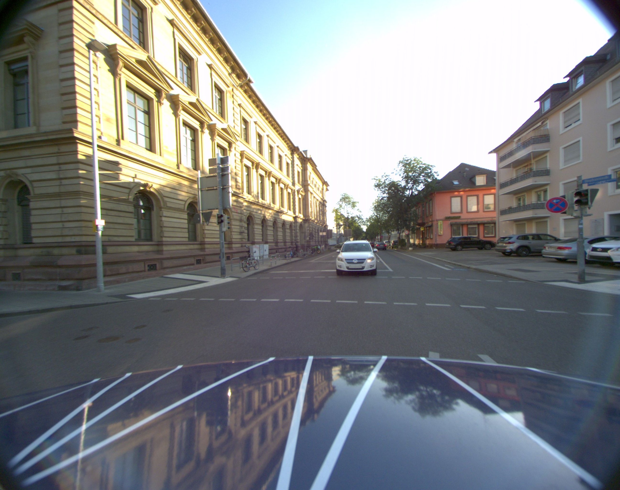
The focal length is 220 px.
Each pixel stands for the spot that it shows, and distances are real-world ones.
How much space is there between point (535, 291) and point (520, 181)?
18085mm

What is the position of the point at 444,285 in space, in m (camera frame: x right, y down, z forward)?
(4.84, 1.38, 7.90)

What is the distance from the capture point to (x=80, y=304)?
685 centimetres

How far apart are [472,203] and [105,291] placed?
1514 inches

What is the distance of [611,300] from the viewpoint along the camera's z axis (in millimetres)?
5845

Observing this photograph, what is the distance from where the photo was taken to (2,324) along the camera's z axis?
5679 millimetres

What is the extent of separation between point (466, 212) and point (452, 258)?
17.0 m

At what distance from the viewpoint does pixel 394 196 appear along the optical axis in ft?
101

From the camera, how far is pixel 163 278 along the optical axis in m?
11.1

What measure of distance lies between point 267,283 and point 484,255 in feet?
60.3

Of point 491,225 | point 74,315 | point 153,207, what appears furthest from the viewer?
point 491,225

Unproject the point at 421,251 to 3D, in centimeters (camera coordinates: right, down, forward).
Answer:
(1496, 50, 2954)

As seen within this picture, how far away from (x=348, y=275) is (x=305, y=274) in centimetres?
279

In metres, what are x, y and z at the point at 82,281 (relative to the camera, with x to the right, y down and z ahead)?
(-8.36, 1.25, 7.97)

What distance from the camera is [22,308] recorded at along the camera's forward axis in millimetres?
6534

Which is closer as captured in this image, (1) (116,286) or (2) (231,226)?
(1) (116,286)

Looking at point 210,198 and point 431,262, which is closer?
point 210,198

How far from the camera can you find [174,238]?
1207 centimetres

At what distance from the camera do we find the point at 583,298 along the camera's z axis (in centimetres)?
606

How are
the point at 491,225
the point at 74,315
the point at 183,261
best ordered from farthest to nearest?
the point at 491,225 > the point at 183,261 > the point at 74,315

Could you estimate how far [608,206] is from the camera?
526 inches

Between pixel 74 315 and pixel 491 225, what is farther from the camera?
pixel 491 225

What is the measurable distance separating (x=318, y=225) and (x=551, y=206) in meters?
33.9
